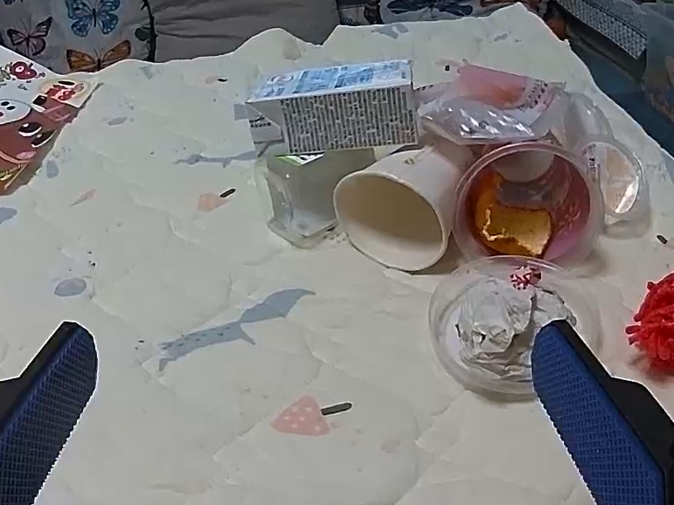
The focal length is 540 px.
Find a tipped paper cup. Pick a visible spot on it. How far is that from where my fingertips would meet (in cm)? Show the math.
Where the fingertips would meet: pixel (307, 315), depth ≈ 13.1 cm
Tipped paper cup: pixel (392, 204), depth ≈ 31.9 cm
Forward = object depth - fingertip depth = 31.9 - 13.1 = 18.8 cm
Right of the fingertips ≈ 5.0 cm
Down from the fingertips ≈ -1.8 cm
Distance = √(forward² + right² + down²) = √(18.8² + 5.0² + (-1.8)²) = 19.5 cm
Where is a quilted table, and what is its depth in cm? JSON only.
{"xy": [154, 263], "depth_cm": 35.3}
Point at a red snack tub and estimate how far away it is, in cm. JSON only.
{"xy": [525, 201], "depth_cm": 32.4}
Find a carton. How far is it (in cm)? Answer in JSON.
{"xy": [333, 106], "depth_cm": 32.8}
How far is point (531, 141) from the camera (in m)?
0.30
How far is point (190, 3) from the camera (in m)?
1.61
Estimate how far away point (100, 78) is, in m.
0.68
